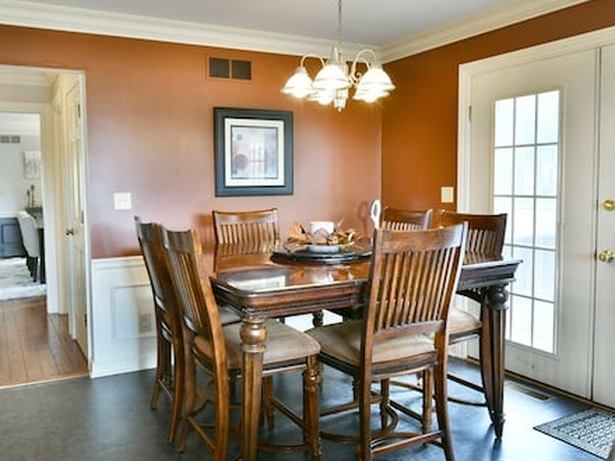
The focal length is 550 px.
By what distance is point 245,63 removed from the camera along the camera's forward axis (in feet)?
13.5

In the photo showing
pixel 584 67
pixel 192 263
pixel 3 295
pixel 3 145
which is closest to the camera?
pixel 192 263

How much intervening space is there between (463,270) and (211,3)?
2.20m

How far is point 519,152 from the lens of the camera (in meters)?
3.64

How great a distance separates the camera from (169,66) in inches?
150

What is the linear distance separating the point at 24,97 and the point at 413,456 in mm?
4412

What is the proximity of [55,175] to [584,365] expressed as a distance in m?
4.57

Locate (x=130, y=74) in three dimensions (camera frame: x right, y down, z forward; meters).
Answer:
(-1.21, -1.06, 3.67)

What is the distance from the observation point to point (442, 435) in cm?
248

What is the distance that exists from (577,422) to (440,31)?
2.71m

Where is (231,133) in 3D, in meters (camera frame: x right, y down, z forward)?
(-0.57, -0.72, 4.07)

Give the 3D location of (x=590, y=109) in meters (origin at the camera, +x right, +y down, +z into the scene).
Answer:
(1.60, -0.69, 3.21)

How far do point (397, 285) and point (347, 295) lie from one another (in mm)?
214

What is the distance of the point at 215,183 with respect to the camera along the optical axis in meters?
4.05

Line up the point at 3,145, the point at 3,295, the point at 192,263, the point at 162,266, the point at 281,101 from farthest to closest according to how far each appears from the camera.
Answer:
the point at 3,145 > the point at 3,295 > the point at 281,101 > the point at 162,266 > the point at 192,263

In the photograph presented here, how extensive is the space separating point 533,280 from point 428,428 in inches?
54.5

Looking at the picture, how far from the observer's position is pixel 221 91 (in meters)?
4.03

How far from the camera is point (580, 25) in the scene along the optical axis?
323 centimetres

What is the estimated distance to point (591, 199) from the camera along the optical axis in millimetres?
3241

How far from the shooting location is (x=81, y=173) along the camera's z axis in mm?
3726

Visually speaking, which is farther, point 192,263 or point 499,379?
point 499,379

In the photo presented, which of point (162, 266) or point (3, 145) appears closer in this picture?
point (162, 266)

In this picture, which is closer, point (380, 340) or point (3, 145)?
point (380, 340)
